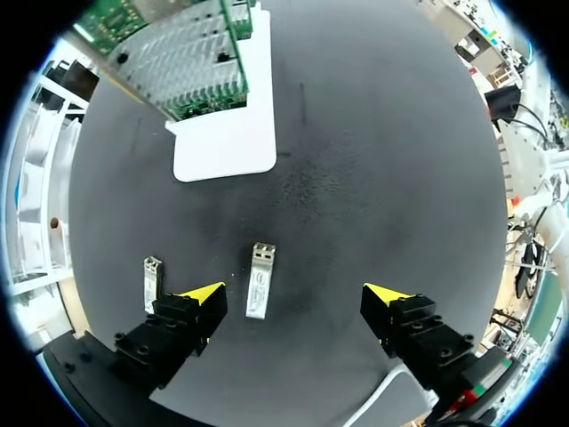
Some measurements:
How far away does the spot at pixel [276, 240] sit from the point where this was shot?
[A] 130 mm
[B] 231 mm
A

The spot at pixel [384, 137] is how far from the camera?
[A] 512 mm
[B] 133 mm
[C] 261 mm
B

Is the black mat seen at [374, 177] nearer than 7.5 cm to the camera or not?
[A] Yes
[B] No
B

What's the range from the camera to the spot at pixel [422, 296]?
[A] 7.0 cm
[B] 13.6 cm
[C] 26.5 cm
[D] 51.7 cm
A

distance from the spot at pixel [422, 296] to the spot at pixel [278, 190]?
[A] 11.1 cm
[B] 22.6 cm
A

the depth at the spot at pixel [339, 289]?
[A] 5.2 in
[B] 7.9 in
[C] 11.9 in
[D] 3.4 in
A

